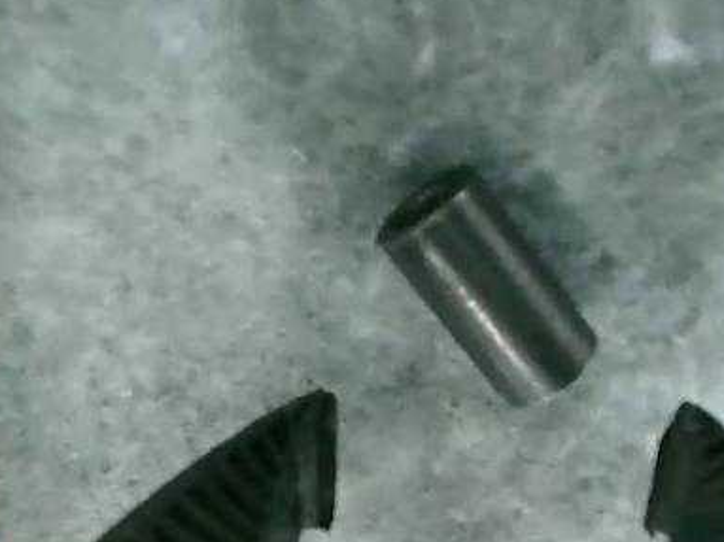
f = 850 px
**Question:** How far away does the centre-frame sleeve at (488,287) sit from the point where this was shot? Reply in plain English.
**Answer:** The camera's distance to the centre-frame sleeve at (488,287) comes out to 132 mm.

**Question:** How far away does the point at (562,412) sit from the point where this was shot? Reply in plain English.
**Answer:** The camera's distance to the point at (562,412) comes out to 147 mm.

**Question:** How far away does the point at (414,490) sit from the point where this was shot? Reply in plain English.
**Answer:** The camera's distance to the point at (414,490) comes out to 154 mm.

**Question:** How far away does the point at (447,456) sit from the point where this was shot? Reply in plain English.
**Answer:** The camera's distance to the point at (447,456) comes out to 151 mm.

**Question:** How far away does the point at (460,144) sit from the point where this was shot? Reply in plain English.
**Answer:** The camera's distance to the point at (460,144) comes out to 133 mm.

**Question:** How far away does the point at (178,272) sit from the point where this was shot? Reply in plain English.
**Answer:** The camera's distance to the point at (178,272) comes out to 143 mm.

